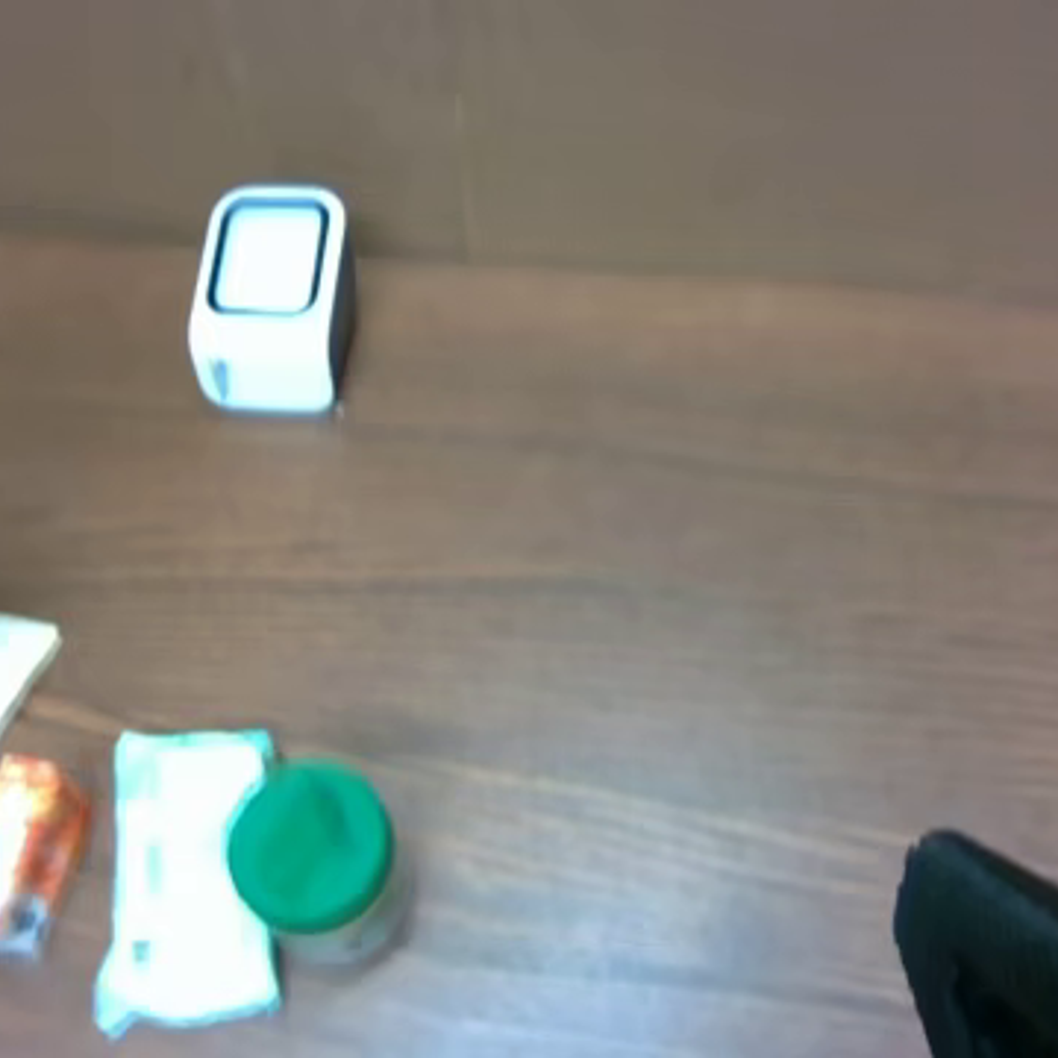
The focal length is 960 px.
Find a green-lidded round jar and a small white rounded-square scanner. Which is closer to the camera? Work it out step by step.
Green-lidded round jar: pixel (315, 865), depth: about 37.3 cm
Small white rounded-square scanner: pixel (274, 292), depth: about 58.0 cm
Comparison: 37.3 < 58.0
Answer: green-lidded round jar
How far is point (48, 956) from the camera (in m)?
0.442
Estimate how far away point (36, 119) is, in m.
0.669
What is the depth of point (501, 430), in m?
0.592
